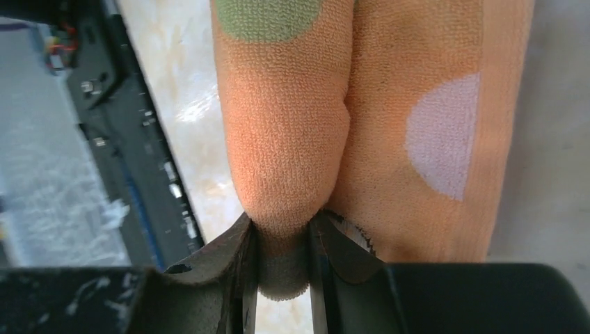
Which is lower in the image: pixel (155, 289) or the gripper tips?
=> pixel (155, 289)
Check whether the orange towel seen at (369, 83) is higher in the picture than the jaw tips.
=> yes
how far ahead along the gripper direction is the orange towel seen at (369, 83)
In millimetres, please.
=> 19
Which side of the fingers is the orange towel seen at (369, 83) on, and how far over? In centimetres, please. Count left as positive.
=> -3.3
